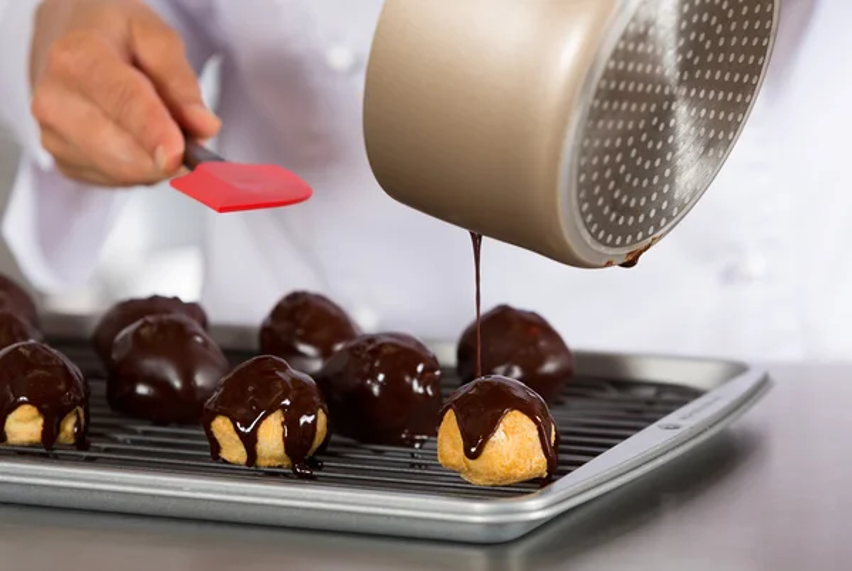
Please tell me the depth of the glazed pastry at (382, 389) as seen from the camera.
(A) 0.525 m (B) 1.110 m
B
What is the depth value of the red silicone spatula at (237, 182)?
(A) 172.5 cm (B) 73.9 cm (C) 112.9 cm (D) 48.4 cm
C
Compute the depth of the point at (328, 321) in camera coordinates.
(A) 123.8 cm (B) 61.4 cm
A
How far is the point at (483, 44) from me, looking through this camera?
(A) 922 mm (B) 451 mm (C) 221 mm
A
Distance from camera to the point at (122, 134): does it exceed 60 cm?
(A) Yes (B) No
A
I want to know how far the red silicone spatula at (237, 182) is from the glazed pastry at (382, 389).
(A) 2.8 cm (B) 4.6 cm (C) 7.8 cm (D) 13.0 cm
D
